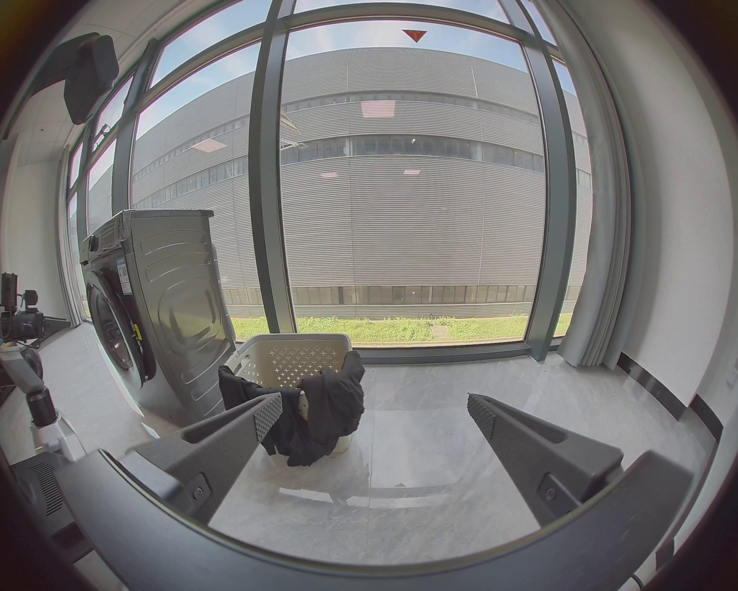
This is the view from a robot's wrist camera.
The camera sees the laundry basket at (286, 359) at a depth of 70.7 centimetres.
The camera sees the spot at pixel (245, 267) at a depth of 99.5 centimetres.
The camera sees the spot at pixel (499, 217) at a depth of 87.4 centimetres.
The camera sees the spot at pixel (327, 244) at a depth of 95.2 centimetres.
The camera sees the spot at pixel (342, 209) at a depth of 89.5 centimetres.
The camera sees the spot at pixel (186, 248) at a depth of 55.4 centimetres.
